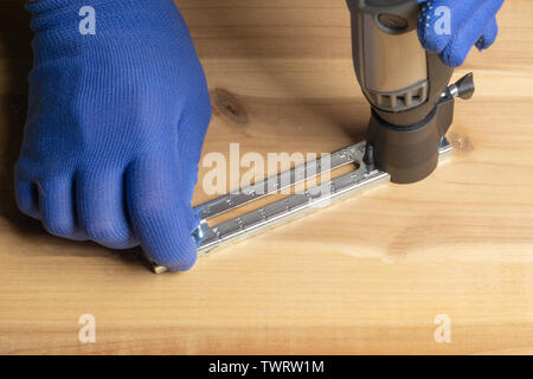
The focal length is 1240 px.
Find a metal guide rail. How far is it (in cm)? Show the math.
Pixel: (289, 203)
Endpoints: (154, 267), (445, 139)
Size in the image = sqrt((445 - 154)**2 + (267 - 139)**2) = 318 px
Actual size ~ 19.0 cm
Distance = focal length * actual size / size in the image = 1240 * 19.0 / 318 = 74.1 cm
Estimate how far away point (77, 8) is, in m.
0.73
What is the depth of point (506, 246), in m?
0.72
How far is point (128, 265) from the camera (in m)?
0.73
